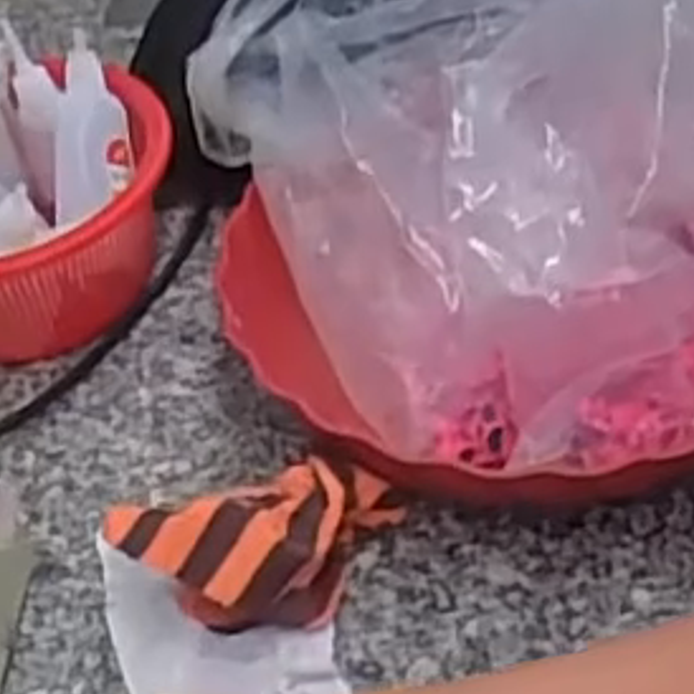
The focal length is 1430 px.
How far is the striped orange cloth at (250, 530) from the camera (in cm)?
50.8
